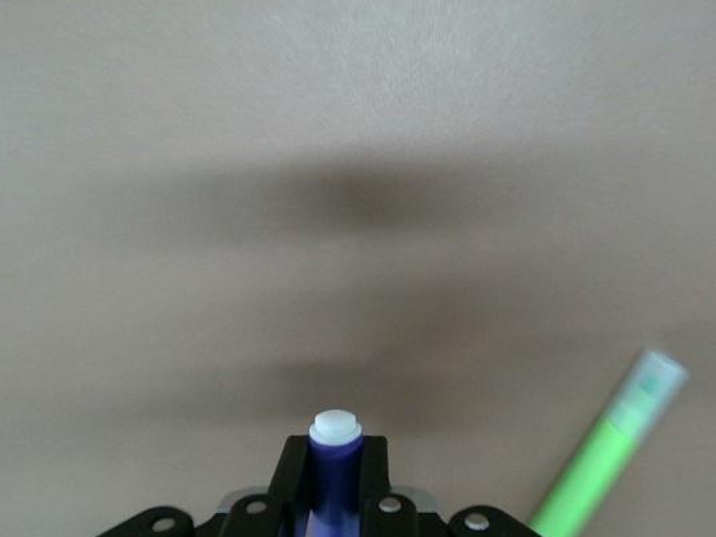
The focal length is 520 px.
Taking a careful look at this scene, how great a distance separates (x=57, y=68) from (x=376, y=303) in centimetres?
14.0

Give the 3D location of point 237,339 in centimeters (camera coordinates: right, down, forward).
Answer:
(-4.9, 2.9, 21.0)

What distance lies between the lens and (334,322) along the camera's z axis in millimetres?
205

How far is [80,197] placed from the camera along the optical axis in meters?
0.193

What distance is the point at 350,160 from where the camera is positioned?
0.184m

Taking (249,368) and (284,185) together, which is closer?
(284,185)

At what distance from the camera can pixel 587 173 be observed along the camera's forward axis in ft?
0.592

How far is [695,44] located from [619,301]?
91 mm

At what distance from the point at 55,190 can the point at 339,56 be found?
0.382 feet

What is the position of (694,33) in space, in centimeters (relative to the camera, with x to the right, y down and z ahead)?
(10.9, -7.6, 16.4)

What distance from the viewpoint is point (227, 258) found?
199 mm

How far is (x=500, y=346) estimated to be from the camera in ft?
0.668

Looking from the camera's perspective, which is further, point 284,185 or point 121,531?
point 284,185

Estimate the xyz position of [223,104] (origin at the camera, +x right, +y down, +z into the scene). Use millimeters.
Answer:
(-47, -57, 180)

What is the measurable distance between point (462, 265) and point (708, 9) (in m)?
0.113

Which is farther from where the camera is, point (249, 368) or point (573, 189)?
point (249, 368)

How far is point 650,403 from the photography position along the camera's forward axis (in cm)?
20.5

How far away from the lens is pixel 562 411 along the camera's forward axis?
21.1 centimetres

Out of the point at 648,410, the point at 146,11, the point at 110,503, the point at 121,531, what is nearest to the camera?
the point at 121,531

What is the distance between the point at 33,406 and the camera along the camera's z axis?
0.736ft

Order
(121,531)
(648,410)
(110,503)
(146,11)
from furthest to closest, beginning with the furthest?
(110,503), (648,410), (146,11), (121,531)

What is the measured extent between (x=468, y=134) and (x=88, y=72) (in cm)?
13.3

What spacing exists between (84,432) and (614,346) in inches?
8.97
